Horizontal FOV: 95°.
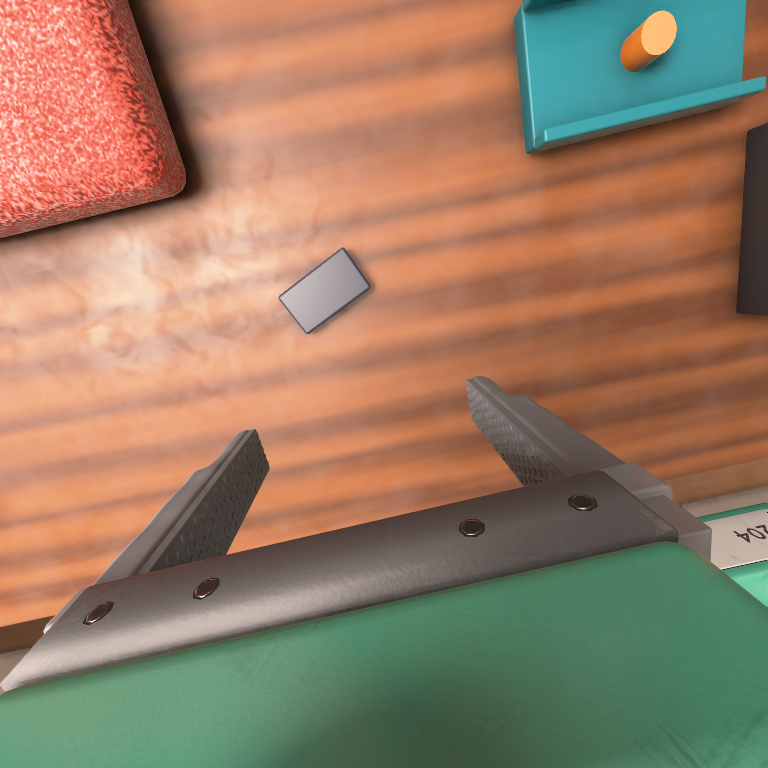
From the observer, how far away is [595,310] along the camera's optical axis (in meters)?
0.320

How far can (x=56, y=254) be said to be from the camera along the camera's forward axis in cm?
28.8

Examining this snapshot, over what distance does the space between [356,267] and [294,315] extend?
0.066 metres

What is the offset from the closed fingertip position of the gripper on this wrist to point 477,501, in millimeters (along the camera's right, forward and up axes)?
(28, -113, -2)

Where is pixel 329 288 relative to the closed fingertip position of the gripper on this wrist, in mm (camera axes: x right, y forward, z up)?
(-36, 110, 101)

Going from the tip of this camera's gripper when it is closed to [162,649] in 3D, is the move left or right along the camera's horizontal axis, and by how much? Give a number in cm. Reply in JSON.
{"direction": "left", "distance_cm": 2.5}

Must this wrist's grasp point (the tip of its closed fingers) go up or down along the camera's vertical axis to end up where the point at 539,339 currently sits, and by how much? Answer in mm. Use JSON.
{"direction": "up", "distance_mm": 63}

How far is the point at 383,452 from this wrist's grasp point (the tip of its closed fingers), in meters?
0.173

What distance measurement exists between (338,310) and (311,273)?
0.037 m

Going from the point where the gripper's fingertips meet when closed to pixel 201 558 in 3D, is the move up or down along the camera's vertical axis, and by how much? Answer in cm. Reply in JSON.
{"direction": "down", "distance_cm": 3.5}

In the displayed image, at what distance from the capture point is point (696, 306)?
1.062 ft

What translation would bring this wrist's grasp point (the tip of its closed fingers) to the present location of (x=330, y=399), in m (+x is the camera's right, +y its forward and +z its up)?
(-0.041, 0.148, 0.007)

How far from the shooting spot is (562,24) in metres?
0.247

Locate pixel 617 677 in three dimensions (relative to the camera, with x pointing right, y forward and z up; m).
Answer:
(0.025, 0.038, -0.032)

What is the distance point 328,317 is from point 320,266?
4.2 cm

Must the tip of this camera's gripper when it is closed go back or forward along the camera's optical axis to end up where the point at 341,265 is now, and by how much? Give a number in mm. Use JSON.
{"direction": "forward", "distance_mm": 106}

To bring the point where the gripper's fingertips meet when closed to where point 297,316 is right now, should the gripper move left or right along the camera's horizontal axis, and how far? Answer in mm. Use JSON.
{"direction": "left", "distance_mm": 64}

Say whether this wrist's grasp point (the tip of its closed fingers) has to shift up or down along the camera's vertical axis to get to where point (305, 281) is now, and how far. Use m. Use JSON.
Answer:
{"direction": "up", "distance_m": 0.106}

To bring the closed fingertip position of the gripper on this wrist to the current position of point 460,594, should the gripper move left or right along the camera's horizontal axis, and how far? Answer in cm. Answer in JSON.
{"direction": "right", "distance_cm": 2.1}

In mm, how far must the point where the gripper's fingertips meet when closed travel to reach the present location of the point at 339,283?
155
